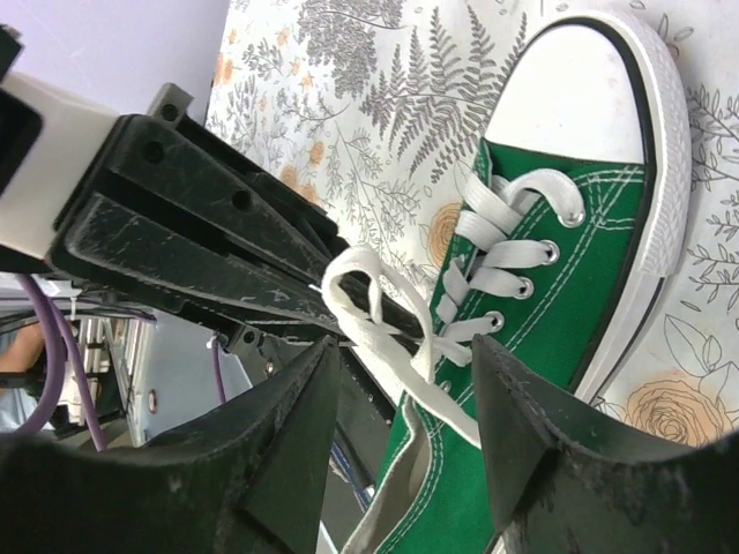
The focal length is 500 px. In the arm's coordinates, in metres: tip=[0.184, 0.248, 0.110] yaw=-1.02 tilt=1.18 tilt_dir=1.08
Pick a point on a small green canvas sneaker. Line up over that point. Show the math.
Small green canvas sneaker: at (560, 260)
Going straight down, the gripper lands at: (550, 334)
Offset right in the image: about 0.007 m
Offset up in the image: about 0.029 m
Image right, in the arm's axes = (cos(yaw), sin(yaw)) = (cos(-1.02), sin(-1.02)) = (0.523, -0.852)
Image up, in the arm's axes = (-sin(yaw), cos(yaw)) = (0.852, 0.523)
Move = offset right * image right + offset up * image up = 0.007 * (0.523, -0.852) + 0.029 * (0.852, 0.523) = (0.028, 0.009) m
Goal = tip + move = (0.184, 0.248) + (0.028, 0.009) = (0.212, 0.257) m
Length of the move = sqrt(0.028^2 + 0.009^2) = 0.029 m
Lined up before the move (within 0.02 m)? 0.029 >= 0.02, so no
